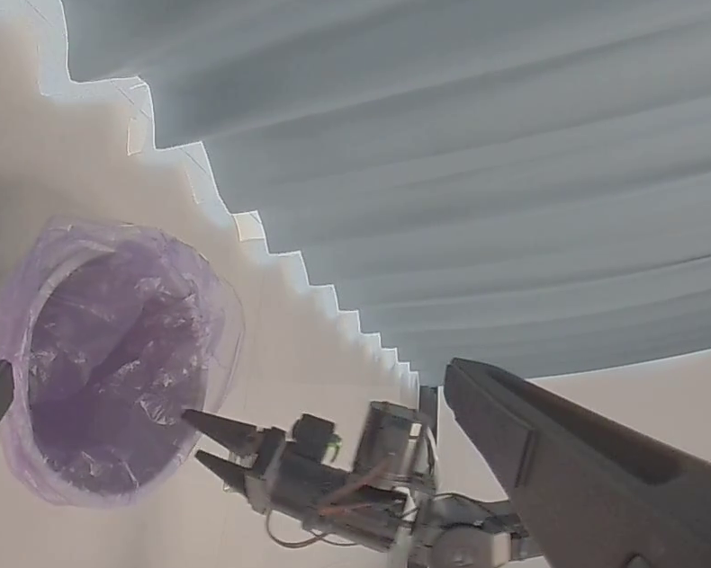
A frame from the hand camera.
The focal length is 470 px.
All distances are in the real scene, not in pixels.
the spot at (179, 228) / the spot at (551, 133) distance: 656 mm.
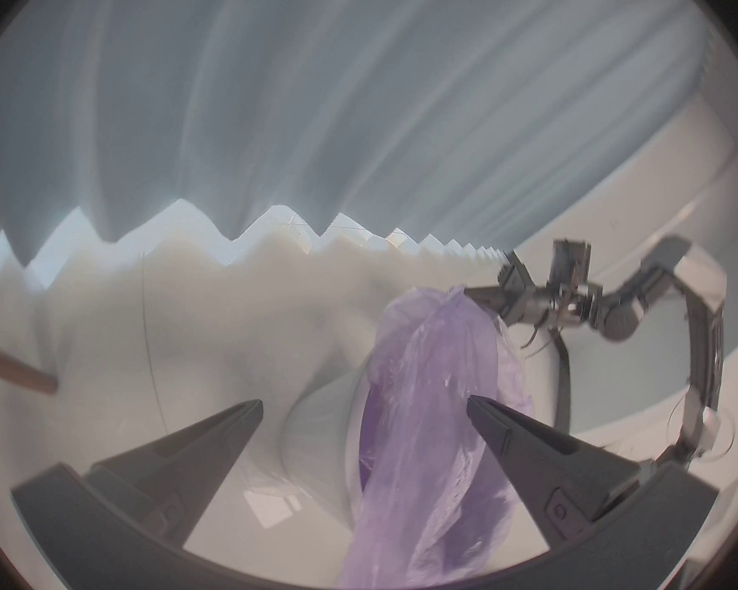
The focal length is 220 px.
the spot at (277, 480) / the spot at (233, 258) distance: 380 mm.
